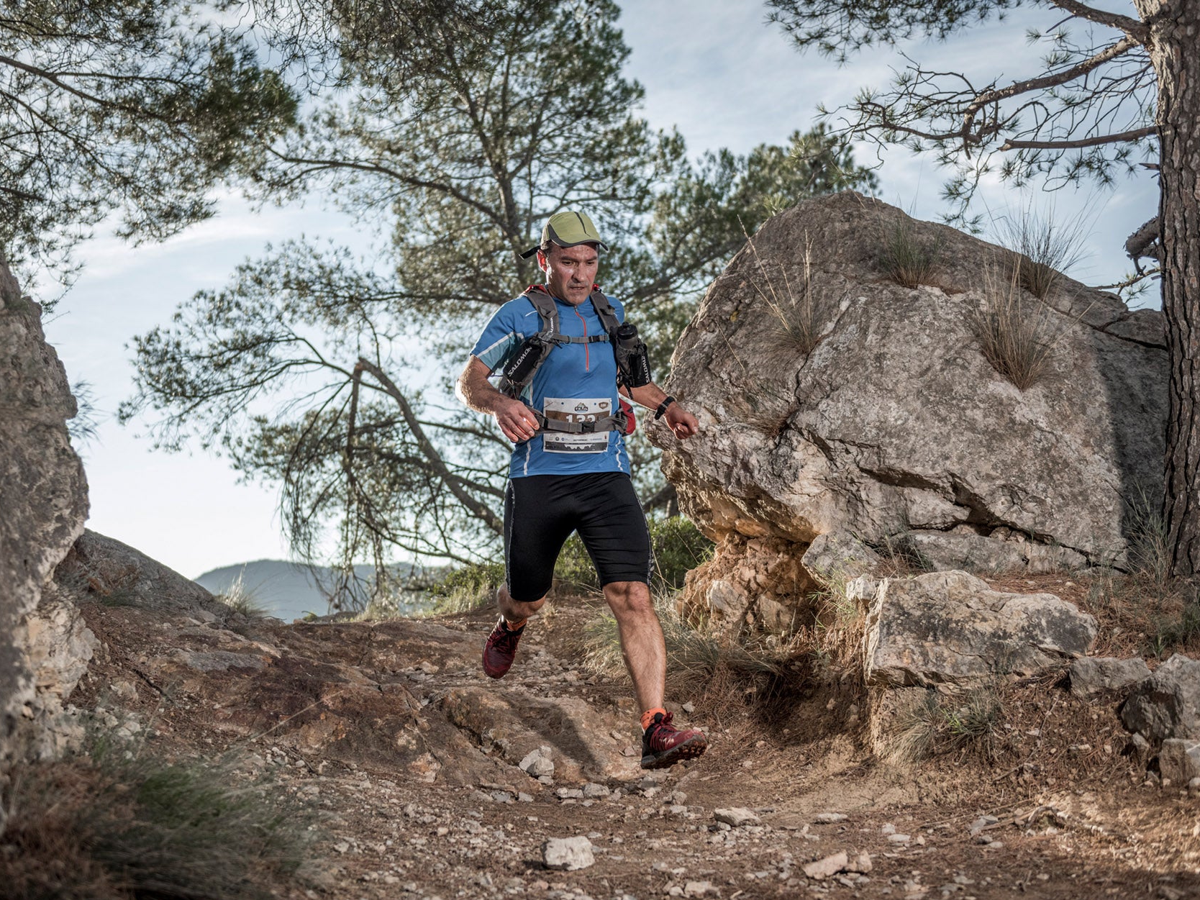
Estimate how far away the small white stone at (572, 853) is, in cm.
409.4
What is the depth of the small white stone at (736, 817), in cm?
473.0
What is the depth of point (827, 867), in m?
3.965
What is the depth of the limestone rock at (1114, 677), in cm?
468.4
